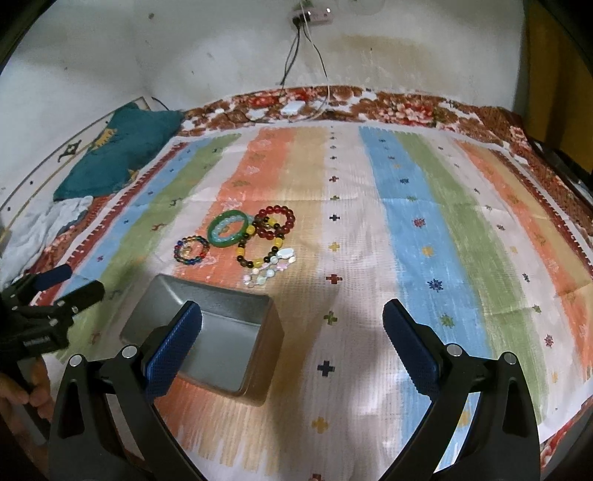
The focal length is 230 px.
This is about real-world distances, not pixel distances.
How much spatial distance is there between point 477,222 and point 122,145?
42.41 inches

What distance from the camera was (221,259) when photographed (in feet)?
1.054

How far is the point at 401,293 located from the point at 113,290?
0.432m

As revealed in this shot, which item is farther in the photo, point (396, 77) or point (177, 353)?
point (396, 77)

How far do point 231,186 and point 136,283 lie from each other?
0.906 feet

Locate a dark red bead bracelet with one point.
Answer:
(278,221)

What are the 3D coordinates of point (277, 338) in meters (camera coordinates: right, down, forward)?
(-0.018, 0.094, 0.210)

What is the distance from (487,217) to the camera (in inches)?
12.75

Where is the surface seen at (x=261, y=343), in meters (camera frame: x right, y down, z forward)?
(-0.027, 0.079, 0.165)

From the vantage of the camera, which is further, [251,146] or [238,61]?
[238,61]

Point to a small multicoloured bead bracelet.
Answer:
(192,250)

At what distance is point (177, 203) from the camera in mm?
441

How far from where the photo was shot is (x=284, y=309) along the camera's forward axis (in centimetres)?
25.4

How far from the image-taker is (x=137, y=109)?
2.596ft

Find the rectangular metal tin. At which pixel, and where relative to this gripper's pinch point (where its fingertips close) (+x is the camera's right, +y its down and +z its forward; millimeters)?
(222, 333), offset (-83, 67, 105)

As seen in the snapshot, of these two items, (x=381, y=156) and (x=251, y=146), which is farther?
(x=251, y=146)

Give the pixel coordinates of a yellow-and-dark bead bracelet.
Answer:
(259,242)

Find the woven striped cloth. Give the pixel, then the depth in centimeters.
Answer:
(426, 241), 30.4 centimeters

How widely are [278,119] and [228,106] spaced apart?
0.348 metres

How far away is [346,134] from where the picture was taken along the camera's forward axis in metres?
0.610

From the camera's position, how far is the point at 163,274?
218 millimetres

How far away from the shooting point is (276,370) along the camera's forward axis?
0.659 feet

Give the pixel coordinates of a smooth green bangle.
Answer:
(228, 229)
